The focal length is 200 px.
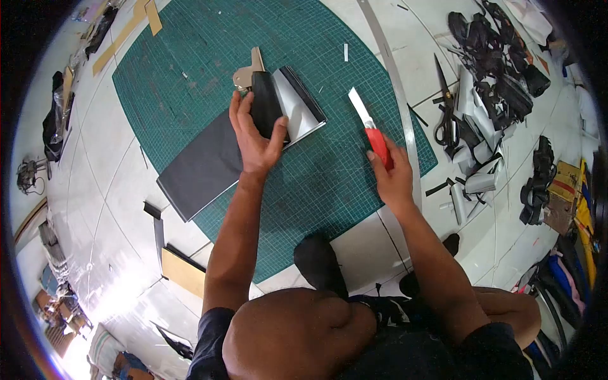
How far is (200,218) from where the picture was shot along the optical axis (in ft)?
1.49

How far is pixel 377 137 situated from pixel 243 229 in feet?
0.97

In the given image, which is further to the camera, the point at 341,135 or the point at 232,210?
the point at 341,135

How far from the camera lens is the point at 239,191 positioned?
1.094ft

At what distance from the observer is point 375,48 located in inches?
12.76

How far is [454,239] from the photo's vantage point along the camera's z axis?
46.2 centimetres

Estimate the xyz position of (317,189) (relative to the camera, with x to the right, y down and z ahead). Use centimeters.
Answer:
(2.0, -1.2, 42.5)

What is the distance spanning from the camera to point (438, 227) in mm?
456

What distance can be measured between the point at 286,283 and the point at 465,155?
61.4 cm

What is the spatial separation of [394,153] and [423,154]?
13.3 cm

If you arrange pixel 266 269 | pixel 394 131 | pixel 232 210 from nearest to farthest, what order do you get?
pixel 232 210 → pixel 394 131 → pixel 266 269

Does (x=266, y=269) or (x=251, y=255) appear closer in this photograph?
(x=251, y=255)

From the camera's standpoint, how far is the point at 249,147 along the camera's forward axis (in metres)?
0.32

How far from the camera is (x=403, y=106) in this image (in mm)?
363

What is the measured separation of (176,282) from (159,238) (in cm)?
18.6

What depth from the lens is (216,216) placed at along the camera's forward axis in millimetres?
451

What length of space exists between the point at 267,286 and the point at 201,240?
0.761 feet

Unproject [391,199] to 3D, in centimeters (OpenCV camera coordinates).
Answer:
(15.3, 0.8, 33.5)

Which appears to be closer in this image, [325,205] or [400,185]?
[400,185]

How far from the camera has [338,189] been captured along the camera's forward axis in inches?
16.72

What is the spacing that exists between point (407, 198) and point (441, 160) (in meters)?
0.19

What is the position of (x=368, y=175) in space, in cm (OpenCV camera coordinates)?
(13.4, -4.3, 41.5)

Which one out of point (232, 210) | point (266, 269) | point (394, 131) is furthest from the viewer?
point (266, 269)
